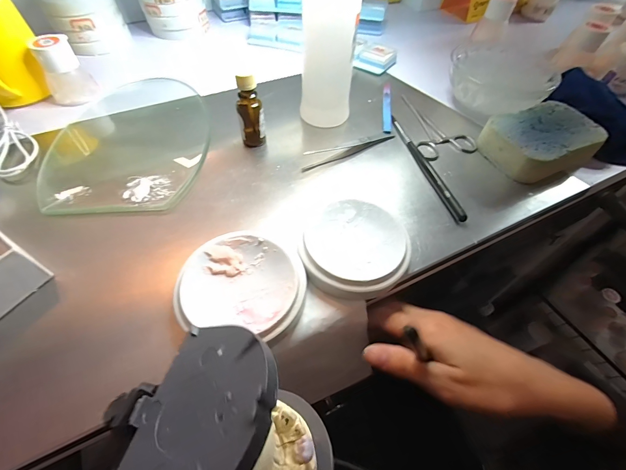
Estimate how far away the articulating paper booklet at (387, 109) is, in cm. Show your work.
Opposite edges: (386, 84), (387, 134)
True size across the view: about 6.2 cm
Size in the image = sqrt((387 - 386)^2 + (134 - 84)^2) = 50 px
Focal length: about 310 px
Depth = focal length * true size / size in the image = 310 * 6.2 / 50 = 38.4 cm
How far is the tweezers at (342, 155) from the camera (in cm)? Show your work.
Opposite edges: (301, 172), (388, 135)
True size across the view: about 10.3 cm
Size in the image = sqrt((388 - 301)^2 + (172 - 135)^2) = 95 px
Depth = focal length * true size / size in the image = 310 * 10.3 / 95 = 33.6 cm
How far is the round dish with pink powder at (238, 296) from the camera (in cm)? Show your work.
Opposite edges: (175, 284), (306, 284)
True size across the view: about 9.9 cm
Size in the image = 306 - 175 = 131 px
Depth = focal length * true size / size in the image = 310 * 9.9 / 131 = 23.4 cm
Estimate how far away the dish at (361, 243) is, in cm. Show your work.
Opposite edges: (298, 248), (411, 248)
True size across the view: about 9.3 cm
Size in the image = 411 - 298 = 113 px
Depth = focal length * true size / size in the image = 310 * 9.3 / 113 = 25.5 cm
